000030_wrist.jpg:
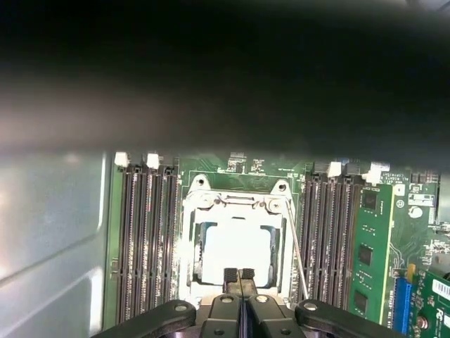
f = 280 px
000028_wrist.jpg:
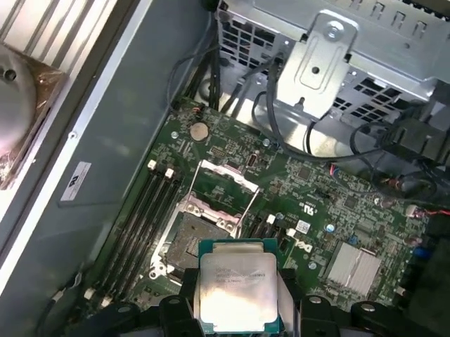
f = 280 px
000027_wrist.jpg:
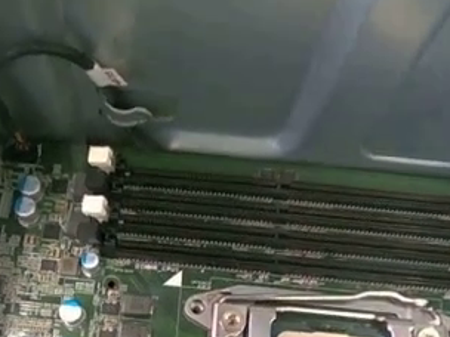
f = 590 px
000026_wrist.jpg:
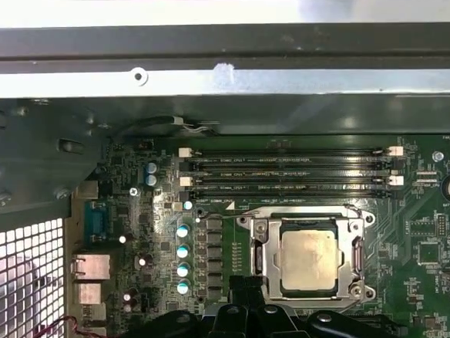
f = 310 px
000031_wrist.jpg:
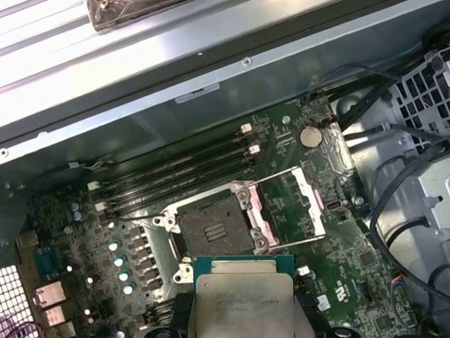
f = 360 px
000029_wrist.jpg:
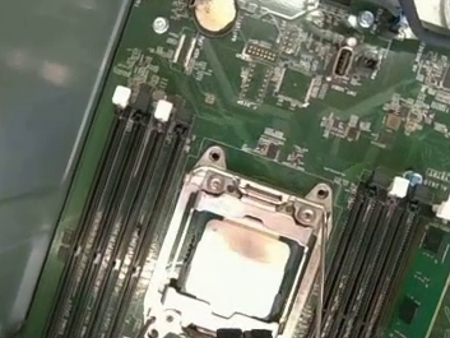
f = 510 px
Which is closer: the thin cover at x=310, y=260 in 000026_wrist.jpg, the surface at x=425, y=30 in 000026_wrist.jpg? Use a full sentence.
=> In the comparison between the thin cover at x=310, y=260 in 000026_wrist.jpg and the surface at x=425, y=30 in 000026_wrist.jpg, the closer to the camera is the surface at x=425, y=30 in 000026_wrist.jpg.
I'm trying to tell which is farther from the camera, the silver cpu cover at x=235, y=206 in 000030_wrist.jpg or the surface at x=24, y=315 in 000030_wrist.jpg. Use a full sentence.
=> Of the silver cpu cover at x=235, y=206 in 000030_wrist.jpg and the surface at x=24, y=315 in 000030_wrist.jpg, the one sitting further away is the silver cpu cover at x=235, y=206 in 000030_wrist.jpg.
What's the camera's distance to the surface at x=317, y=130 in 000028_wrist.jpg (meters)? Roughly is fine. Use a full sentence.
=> The z-distance from the camera to the surface at x=317, y=130 in 000028_wrist.jpg is 0.32 m.
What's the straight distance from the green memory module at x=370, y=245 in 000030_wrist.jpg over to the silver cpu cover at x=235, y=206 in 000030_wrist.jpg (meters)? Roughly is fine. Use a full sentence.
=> The estimated distance from the silver cpu cover at x=235, y=206 in 000030_wrist.jpg to the green memory module at x=370, y=245 in 000030_wrist.jpg is 0.09 m.
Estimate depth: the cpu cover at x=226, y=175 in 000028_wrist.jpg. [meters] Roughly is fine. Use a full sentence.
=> The depth of the cpu cover at x=226, y=175 in 000028_wrist.jpg is 0.30 m.
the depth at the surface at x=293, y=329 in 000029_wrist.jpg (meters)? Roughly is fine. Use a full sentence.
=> The picture puts the surface at x=293, y=329 in 000029_wrist.jpg at a depth of 0.25 m.
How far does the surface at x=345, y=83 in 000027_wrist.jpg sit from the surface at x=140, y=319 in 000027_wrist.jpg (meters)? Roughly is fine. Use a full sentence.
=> distance from the surface at x=140, y=319 in 000027_wrist.jpg to the surface at x=345, y=83 in 000027_wrist.jpg is roughly 0.11 m
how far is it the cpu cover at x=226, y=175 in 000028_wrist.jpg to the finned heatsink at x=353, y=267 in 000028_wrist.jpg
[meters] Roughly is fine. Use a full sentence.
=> distance from the cpu cover at x=226, y=175 in 000028_wrist.jpg to the finned heatsink at x=353, y=267 in 000028_wrist.jpg is roughly 0.16 m
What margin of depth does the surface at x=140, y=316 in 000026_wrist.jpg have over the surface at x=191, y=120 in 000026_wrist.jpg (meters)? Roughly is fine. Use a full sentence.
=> Taking the surface at x=191, y=120 in 000026_wrist.jpg as the reference, the surface at x=140, y=316 in 000026_wrist.jpg is farther away by 0.03 m.
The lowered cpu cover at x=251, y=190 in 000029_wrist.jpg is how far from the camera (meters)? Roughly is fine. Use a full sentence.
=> The estimated depth of the lowered cpu cover at x=251, y=190 in 000029_wrist.jpg from the camera is 0.24 m.
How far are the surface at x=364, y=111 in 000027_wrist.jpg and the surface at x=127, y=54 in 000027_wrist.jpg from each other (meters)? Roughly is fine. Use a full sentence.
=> The direct distance between the surface at x=364, y=111 in 000027_wrist.jpg and the surface at x=127, y=54 in 000027_wrist.jpg works out to 0.08 m.
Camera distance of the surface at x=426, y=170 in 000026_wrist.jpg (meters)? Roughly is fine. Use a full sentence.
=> The distance between the lens and the surface at x=426, y=170 in 000026_wrist.jpg is 0.23 m.
